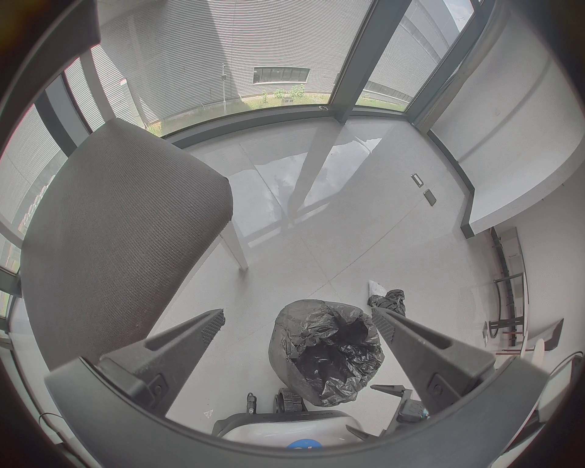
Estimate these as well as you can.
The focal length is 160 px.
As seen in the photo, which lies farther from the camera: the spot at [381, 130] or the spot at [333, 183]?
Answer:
The spot at [381, 130]
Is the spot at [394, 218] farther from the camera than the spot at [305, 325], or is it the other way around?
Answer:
The spot at [394, 218]
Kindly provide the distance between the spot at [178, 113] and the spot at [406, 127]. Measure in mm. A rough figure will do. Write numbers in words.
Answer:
Two thousand two hundred sixty-four millimetres
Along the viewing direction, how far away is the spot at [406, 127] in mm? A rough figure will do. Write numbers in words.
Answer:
One thousand four hundred twenty-three millimetres
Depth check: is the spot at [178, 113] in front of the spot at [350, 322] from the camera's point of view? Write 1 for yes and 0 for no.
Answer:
0
